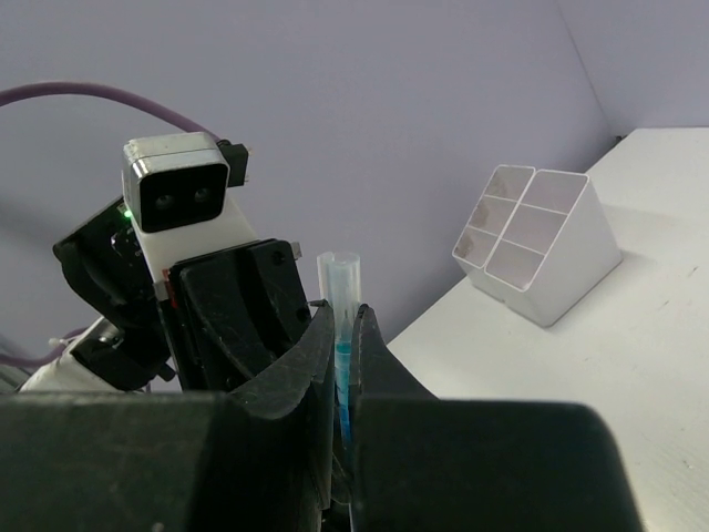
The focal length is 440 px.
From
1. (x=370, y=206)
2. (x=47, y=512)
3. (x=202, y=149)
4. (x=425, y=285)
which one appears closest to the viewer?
(x=47, y=512)

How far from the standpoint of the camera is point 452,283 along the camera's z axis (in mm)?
809

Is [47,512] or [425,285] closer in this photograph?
[47,512]

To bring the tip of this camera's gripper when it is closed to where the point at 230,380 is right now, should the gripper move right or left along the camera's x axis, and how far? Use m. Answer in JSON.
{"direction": "left", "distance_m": 0.060}

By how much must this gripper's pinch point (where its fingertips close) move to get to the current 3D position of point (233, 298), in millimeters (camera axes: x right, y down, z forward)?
(-57, -2, 58)

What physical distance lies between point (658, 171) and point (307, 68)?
55.3cm

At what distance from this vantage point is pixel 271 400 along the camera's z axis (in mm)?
72

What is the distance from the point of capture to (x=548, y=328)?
1.823 ft

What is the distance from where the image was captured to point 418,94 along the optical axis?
70.3 centimetres

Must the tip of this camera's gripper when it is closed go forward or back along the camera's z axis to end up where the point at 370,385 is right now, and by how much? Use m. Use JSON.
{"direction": "back", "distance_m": 0.067}

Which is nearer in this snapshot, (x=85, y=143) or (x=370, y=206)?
(x=85, y=143)

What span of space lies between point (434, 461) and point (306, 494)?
0.044 meters

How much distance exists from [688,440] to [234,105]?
0.654 metres

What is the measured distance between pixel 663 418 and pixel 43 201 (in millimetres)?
773

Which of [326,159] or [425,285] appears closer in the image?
[326,159]

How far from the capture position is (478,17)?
70.0cm

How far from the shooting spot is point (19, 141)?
0.563m

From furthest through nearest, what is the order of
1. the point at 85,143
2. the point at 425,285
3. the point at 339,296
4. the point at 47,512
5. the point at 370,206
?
the point at 425,285, the point at 370,206, the point at 85,143, the point at 339,296, the point at 47,512

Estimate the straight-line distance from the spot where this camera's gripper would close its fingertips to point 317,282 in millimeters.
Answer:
584

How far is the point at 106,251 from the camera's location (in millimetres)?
253

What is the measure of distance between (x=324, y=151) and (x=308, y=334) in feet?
1.967

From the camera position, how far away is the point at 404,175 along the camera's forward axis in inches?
28.74

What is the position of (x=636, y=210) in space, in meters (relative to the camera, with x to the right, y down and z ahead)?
(0.392, -0.076, 0.620)

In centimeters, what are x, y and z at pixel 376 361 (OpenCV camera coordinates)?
(0.3, 2.2, 9.5)

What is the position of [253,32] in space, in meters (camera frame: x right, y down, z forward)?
(-0.157, -0.325, 0.609)

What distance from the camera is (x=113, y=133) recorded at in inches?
23.32

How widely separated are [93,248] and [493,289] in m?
0.522
